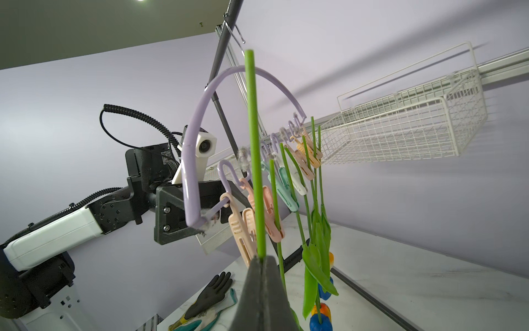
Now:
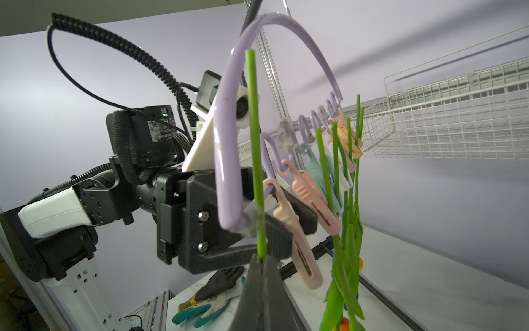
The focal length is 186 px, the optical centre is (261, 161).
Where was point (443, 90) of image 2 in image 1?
[380, 106]
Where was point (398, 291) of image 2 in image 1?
[367, 278]
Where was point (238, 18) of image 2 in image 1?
[210, 45]
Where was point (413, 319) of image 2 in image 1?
[379, 300]
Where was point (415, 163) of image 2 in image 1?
[370, 165]
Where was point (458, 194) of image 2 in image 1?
[405, 188]
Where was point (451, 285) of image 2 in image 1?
[407, 266]
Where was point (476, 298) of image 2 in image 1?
[425, 274]
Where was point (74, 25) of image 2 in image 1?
moved
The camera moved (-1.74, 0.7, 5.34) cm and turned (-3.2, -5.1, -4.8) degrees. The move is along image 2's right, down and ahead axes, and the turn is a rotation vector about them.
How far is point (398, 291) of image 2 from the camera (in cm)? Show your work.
In image 1: (367, 278)
Lens distortion: small, but non-square pixels can throw off triangulation
Estimated depth ≈ 43.2 cm
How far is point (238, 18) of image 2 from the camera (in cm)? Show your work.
In image 1: (210, 45)
Lens distortion: small, but non-square pixels can throw off triangulation
Estimated depth ≈ 79.3 cm
